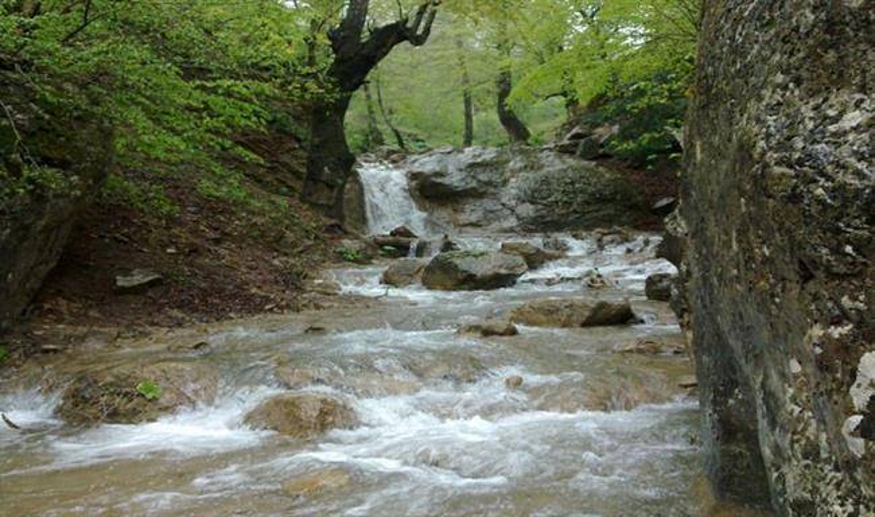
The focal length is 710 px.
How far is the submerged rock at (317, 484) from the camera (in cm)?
386.7
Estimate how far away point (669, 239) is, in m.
3.678
